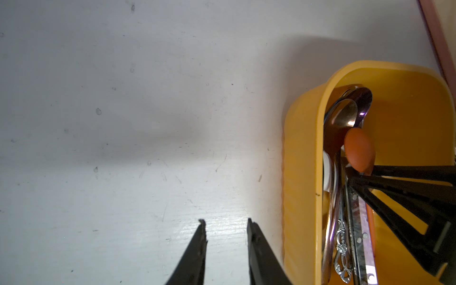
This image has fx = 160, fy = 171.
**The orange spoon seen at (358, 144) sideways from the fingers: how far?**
right 137 millimetres

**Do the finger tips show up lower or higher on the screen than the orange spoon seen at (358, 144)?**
lower

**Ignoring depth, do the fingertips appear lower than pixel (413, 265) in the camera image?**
no

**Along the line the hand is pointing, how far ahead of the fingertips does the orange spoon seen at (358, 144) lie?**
83 millimetres

